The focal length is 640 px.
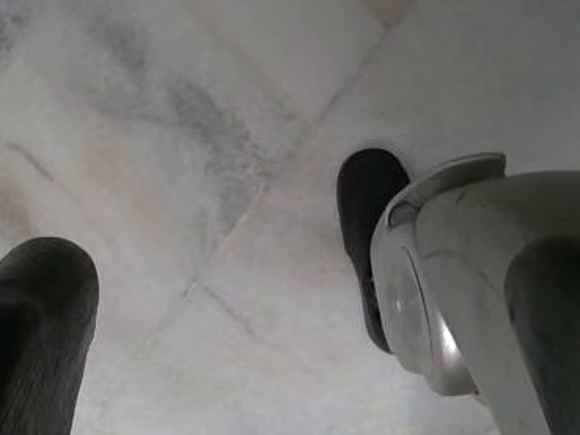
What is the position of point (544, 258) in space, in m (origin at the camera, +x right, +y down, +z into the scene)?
(0.038, 0.006, 0.098)

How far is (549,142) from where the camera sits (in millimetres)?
592

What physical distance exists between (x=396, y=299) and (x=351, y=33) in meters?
0.335

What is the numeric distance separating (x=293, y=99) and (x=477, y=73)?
168 millimetres

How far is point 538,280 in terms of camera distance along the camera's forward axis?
0.097 m

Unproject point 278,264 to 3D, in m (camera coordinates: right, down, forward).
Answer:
(-0.011, 0.045, 0.614)

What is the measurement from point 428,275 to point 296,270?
1.268ft

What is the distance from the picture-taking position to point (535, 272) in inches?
3.85

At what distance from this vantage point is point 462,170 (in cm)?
31.1

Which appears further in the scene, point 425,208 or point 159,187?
point 159,187

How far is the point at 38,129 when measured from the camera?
61.1cm

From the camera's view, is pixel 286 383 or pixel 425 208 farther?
pixel 286 383

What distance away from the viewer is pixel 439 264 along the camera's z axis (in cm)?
21.8

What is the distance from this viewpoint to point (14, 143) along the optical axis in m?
0.613

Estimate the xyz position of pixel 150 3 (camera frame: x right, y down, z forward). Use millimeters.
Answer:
(-131, -200, 595)

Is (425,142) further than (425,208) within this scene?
Yes

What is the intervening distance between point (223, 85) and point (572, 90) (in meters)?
0.316

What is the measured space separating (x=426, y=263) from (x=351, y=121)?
0.379m

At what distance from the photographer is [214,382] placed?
2.067ft

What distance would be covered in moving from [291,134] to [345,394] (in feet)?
0.850

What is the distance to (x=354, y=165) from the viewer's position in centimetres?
59.4
